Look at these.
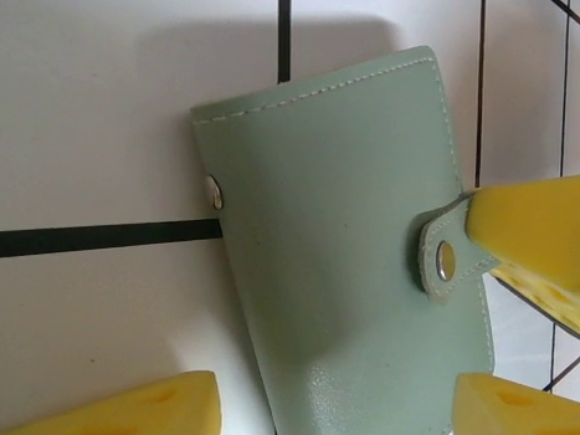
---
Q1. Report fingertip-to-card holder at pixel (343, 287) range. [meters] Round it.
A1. 0.02

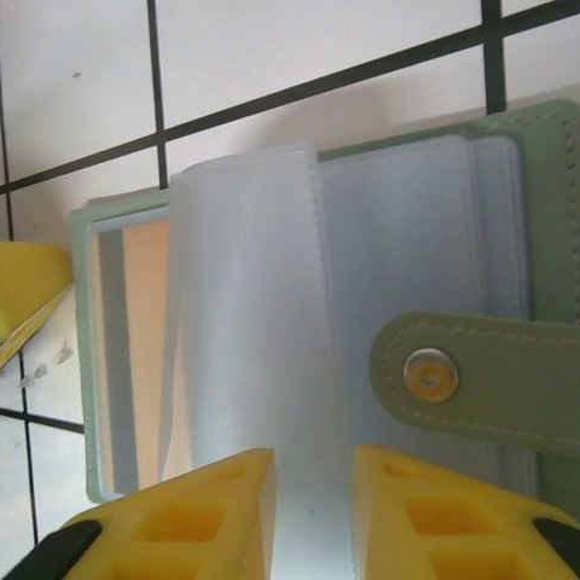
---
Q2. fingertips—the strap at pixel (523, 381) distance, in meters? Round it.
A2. 0.04

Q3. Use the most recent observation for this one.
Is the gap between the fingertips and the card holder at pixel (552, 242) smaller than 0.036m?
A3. no

